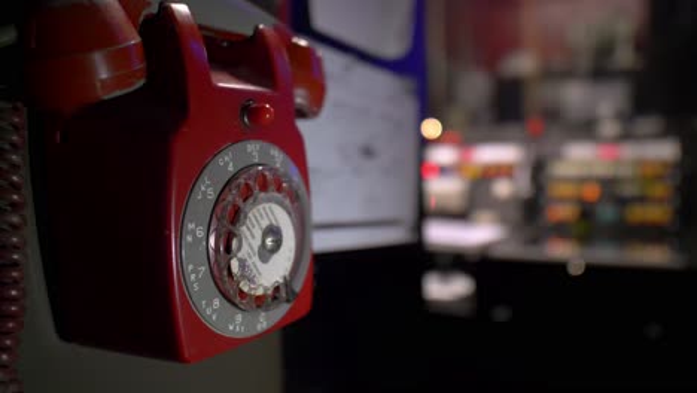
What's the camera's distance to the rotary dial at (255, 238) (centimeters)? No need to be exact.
Around 45 cm
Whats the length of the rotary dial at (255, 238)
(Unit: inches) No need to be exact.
Around 3 in
